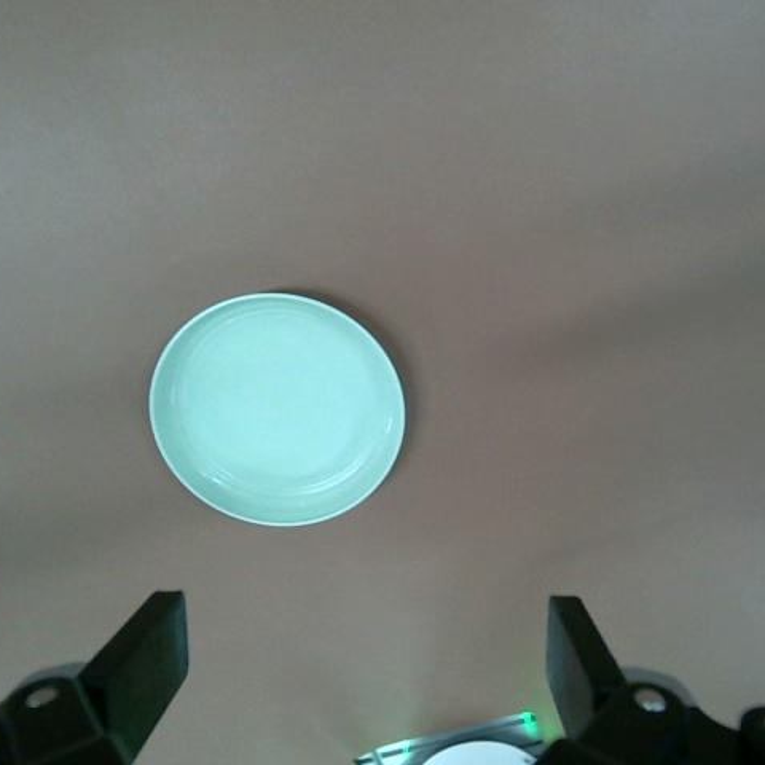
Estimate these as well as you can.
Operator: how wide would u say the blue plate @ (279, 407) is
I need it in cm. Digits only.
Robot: 19.8
